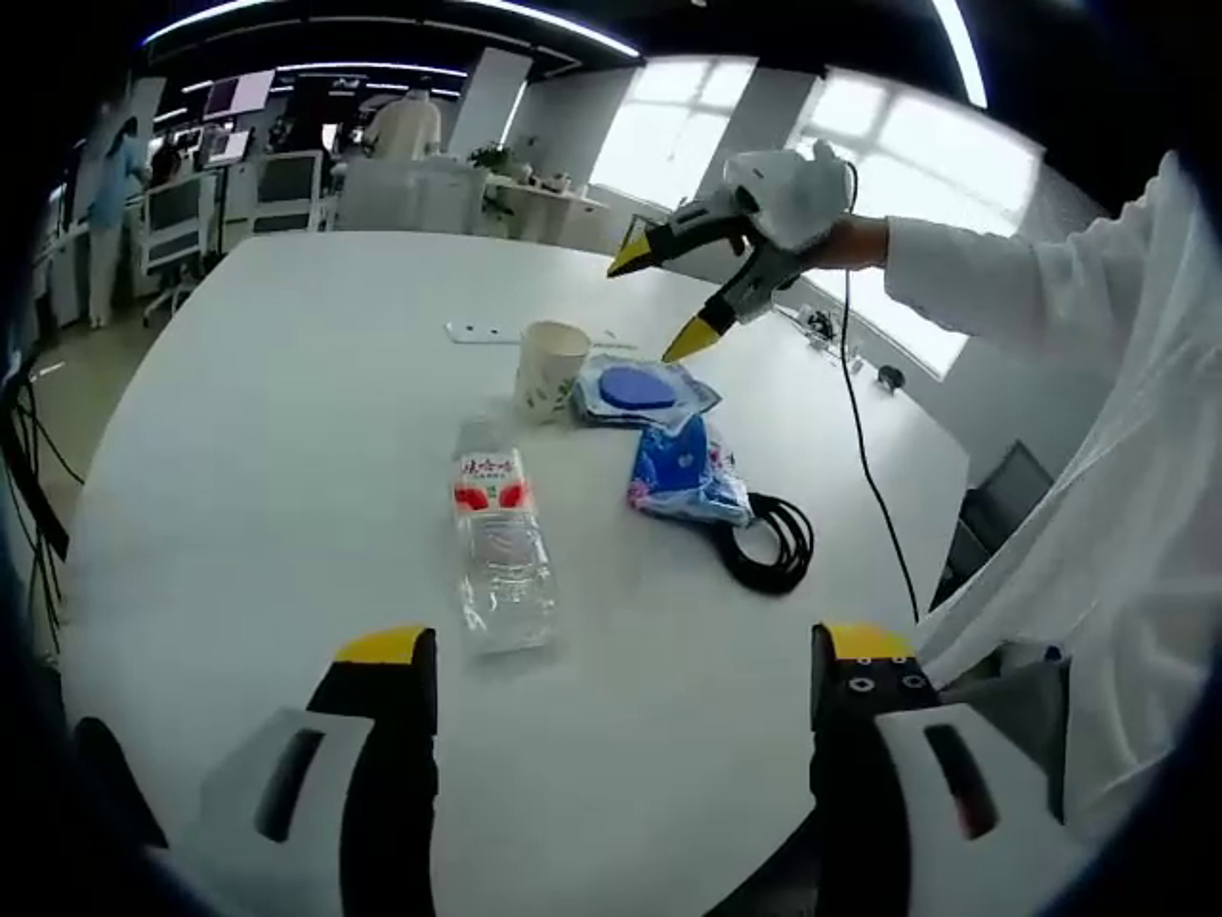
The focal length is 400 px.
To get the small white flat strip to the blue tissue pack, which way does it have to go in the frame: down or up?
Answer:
down
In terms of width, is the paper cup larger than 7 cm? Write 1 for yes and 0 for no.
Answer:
0
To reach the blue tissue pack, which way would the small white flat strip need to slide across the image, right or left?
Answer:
right
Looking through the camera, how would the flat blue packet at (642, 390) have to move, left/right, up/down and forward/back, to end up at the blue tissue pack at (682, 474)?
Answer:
right 3.3 cm; down 9.7 cm; back 11.0 cm
